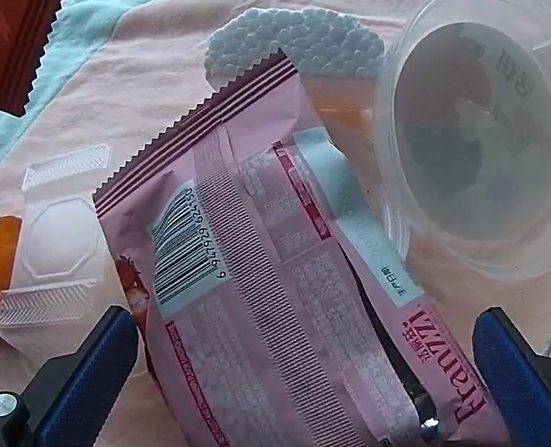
Looking through the camera, pixel 491,207 is about 13.6 cm away.
In this image, the depth of pixel 225,233 is roughly 10.8 cm.
From the camera's viewpoint, the farther of pixel 468,85 and pixel 215,338 is pixel 468,85.
The actual distance between pixel 491,207 and pixel 215,338 is close to 9.7 cm.
Pixel 225,233 and pixel 468,85 sit about 8.9 cm from each other.
Ranking pixel 544,380 and pixel 231,113 by depth, the farther comes out as pixel 231,113.
